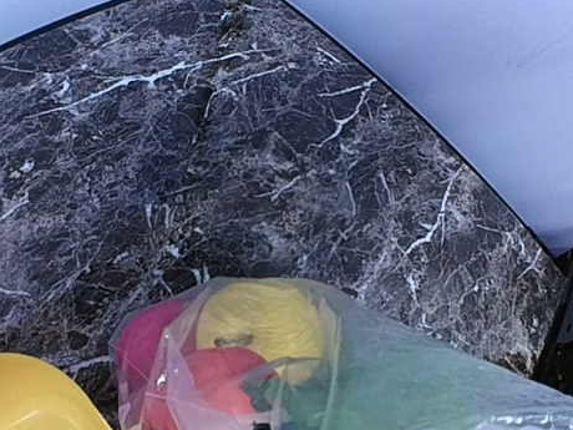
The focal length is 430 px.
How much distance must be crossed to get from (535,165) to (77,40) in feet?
2.126

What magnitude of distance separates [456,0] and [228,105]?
0.350 m

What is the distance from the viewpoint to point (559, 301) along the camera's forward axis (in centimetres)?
50.8

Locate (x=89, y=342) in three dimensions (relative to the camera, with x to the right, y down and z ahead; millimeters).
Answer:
(-155, 101, 302)

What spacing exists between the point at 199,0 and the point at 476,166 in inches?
19.24

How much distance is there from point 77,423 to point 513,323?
18.54 inches

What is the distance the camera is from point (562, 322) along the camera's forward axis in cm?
48.0

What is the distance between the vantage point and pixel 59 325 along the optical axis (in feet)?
0.980

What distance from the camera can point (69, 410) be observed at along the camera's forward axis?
0.868 feet

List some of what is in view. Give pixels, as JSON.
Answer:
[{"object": "red fruit", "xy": [206, 379]}, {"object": "lemon", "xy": [259, 315]}]

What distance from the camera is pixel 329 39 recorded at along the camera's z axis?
0.599 metres

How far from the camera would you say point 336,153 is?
485 mm

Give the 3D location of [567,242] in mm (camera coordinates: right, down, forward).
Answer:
(453, 44, 586)

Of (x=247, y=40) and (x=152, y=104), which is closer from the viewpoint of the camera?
(x=152, y=104)

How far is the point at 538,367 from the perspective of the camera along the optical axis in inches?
17.35

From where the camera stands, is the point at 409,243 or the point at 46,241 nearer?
the point at 46,241

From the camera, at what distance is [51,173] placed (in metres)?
0.355

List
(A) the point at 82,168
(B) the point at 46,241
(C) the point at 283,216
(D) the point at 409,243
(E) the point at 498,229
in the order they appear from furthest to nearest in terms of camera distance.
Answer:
(E) the point at 498,229, (D) the point at 409,243, (C) the point at 283,216, (A) the point at 82,168, (B) the point at 46,241
